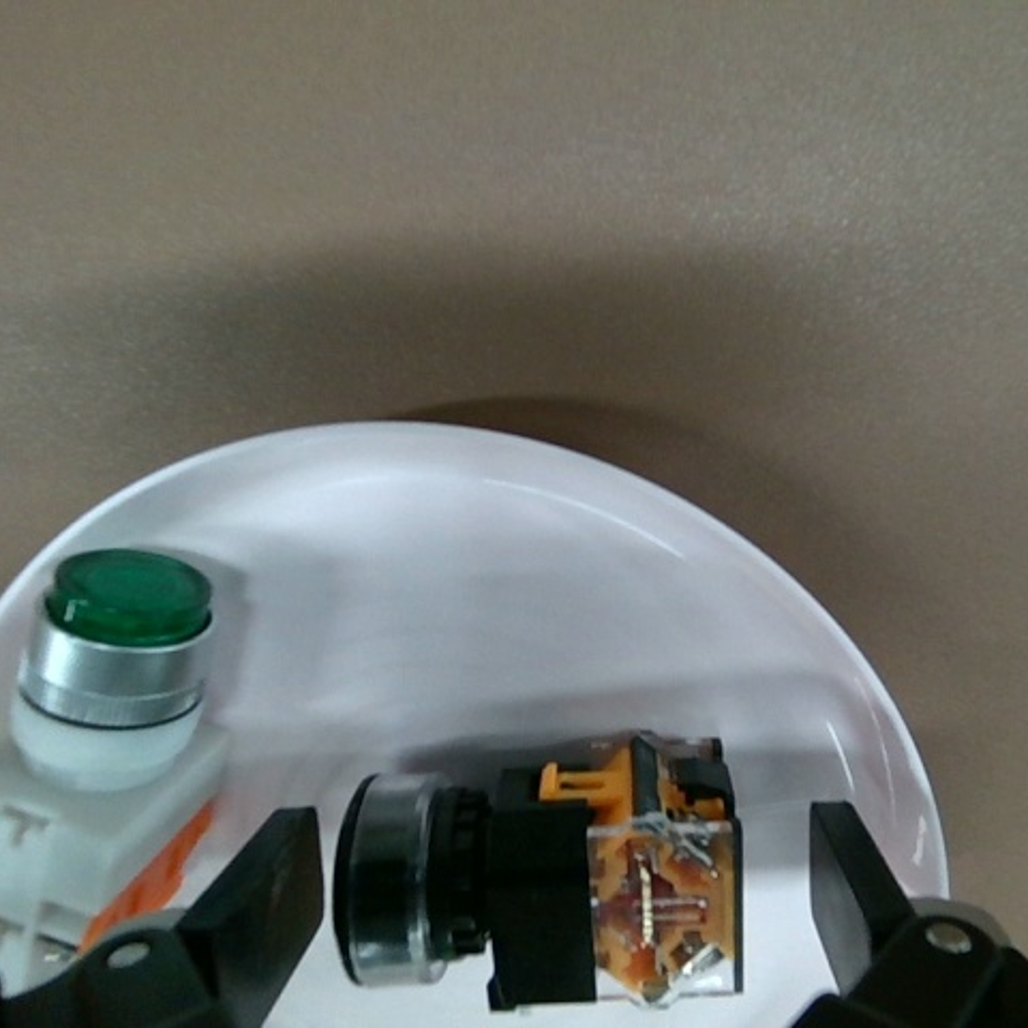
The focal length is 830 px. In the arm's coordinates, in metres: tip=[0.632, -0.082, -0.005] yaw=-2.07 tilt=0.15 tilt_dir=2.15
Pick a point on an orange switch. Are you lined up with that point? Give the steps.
Orange switch: at (553, 887)
Spot straight below the gripper: (564, 819)
Error right in the picture ≈ 0.002 m
Error up in the picture ≈ 0.008 m, ignoring height (the point only appears below the landing spot because of the viewpoint)
Picture right, in the arm's axes = (cos(yaw), sin(yaw)) = (cos(-2.07), sin(-2.07)) = (-0.479, -0.878)
Picture up, in the arm's axes = (-sin(yaw), cos(yaw)) = (0.878, -0.479)
Move = error right * picture right + error up * picture up = 0.002 * (-0.479, -0.878) + 0.008 * (0.878, -0.479) = (0.006, -0.006) m
Target = tip + move = (0.632, -0.082) + (0.006, -0.006) = (0.638, -0.088) m
Distance to move = sqrt(0.006^2 + (-0.006)^2) = 0.008 m
Lined up (within 0.02 m)? 0.008 < 0.02, so yes
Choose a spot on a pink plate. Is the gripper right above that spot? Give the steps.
Pink plate: at (489, 581)
Spot straight below the gripper: (564, 819)
Error right in the picture ≈ -0.012 m
Error up in the picture ≈ 0.051 m
Picture right, in the arm's axes = (cos(yaw), sin(yaw)) = (cos(-2.07), sin(-2.07)) = (-0.479, -0.878)
Picture up, in the arm's axes = (-sin(yaw), cos(yaw)) = (0.878, -0.479)
Move = error right * picture right + error up * picture up = -0.012 * (-0.479, -0.878) + 0.051 * (0.878, -0.479) = (0.051, -0.014) m
Target = tip + move = (0.632, -0.082) + (0.051, -0.014) = (0.683, -0.096) m
Distance to move = sqrt(0.051^2 + (-0.014)^2) = 0.053 m
Lined up (within 0.02 m)? 0.053 >= 0.02, so no
